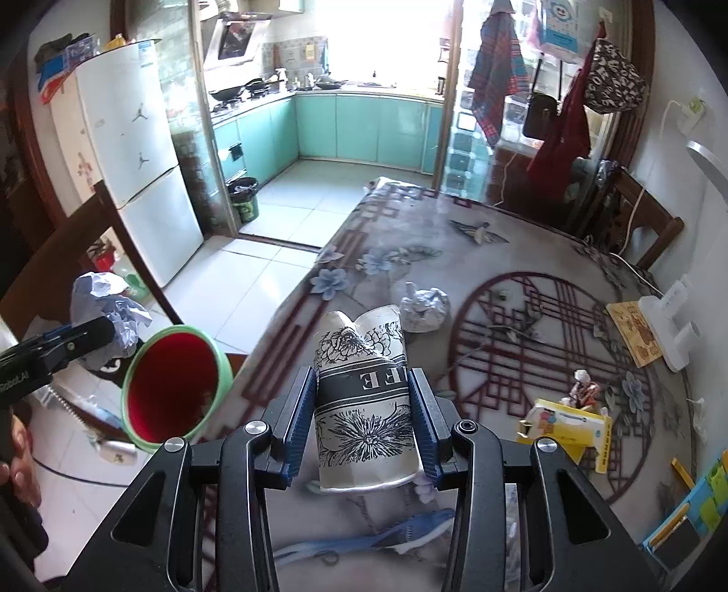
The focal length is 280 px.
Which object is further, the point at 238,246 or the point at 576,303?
the point at 238,246

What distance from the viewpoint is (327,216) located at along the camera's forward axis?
6.225 ft

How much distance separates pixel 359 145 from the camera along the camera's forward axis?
239.8 cm

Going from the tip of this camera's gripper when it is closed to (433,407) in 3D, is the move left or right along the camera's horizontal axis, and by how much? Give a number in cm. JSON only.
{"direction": "right", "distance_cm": 2.5}

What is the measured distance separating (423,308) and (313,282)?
0.177m

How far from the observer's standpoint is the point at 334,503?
227 millimetres

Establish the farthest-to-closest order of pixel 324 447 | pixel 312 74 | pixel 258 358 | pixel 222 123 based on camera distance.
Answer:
pixel 312 74, pixel 222 123, pixel 258 358, pixel 324 447

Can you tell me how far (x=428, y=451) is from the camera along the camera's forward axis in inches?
3.00

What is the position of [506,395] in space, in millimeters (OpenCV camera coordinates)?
(188, 124, 305)

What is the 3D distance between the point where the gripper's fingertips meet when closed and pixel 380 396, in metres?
0.026

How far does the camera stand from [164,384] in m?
0.475

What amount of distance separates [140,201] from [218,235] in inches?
27.93

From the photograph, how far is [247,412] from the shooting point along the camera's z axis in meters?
0.291

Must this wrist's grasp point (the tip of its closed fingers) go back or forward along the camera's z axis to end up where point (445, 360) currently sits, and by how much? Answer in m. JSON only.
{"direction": "forward", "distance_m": 0.213}

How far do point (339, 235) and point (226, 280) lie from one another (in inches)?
47.68

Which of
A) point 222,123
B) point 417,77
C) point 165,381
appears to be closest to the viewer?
point 165,381

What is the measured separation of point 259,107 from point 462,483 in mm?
2464

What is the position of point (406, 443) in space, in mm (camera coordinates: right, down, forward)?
(18, 55, 94)

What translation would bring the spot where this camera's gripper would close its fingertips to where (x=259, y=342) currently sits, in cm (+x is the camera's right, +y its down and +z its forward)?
(-13.6, 2.2, 23.0)

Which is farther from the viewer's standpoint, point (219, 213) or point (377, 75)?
point (377, 75)

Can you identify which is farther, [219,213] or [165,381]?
[219,213]

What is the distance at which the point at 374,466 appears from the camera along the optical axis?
8.9 cm

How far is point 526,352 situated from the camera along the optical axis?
347 millimetres

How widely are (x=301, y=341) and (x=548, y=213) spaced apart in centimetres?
115.1

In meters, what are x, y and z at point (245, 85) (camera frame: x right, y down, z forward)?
(-0.945, -1.777, 1.687)

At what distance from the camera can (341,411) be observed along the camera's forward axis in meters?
0.103

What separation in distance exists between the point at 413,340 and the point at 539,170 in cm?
90.1
